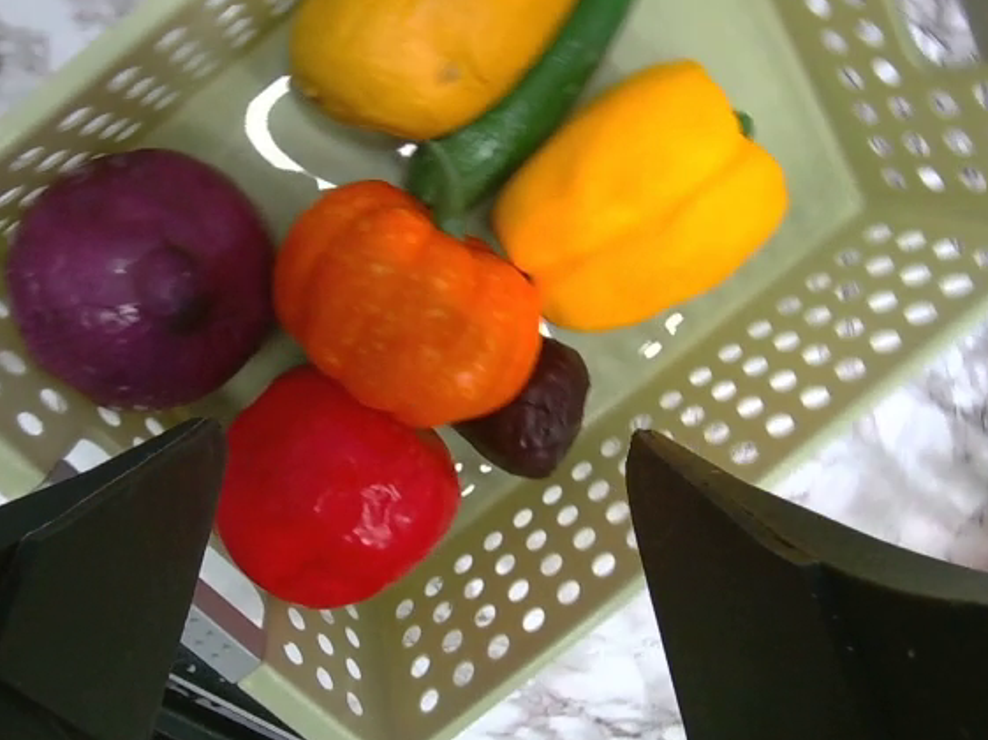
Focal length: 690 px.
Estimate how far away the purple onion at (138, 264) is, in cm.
20.0
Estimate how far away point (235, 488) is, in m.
0.202
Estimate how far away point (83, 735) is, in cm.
9.3
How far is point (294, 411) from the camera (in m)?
0.201
